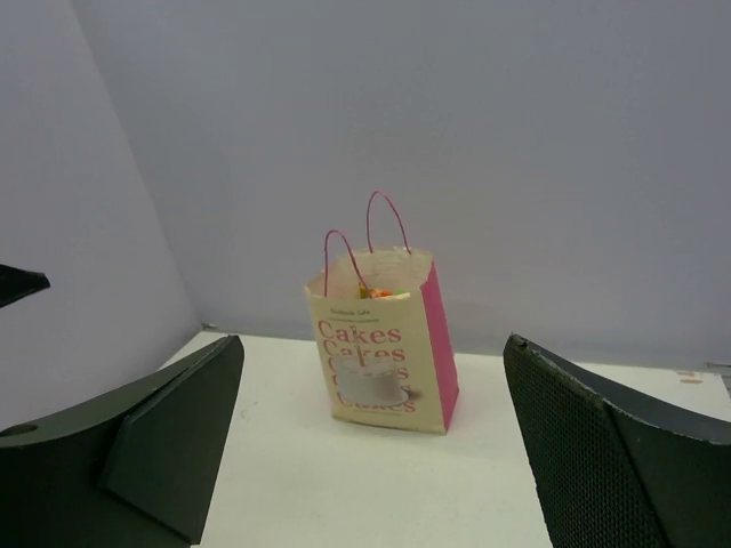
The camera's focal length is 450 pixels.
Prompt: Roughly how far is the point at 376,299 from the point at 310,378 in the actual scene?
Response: Taking depth into account, the point at 376,299 and the point at 310,378 are 364 millimetres apart.

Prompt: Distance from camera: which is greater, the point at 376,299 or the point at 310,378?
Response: When the point at 376,299 and the point at 310,378 are compared by camera distance, the farther is the point at 310,378.

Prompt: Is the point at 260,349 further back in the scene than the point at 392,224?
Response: Yes

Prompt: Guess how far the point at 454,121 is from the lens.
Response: The range from the camera to the point at 454,121 is 703 millimetres.

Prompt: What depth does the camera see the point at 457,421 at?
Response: The image puts the point at 457,421 at a depth of 733 millimetres.

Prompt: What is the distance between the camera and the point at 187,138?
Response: The point at 187,138 sits 907 millimetres from the camera.

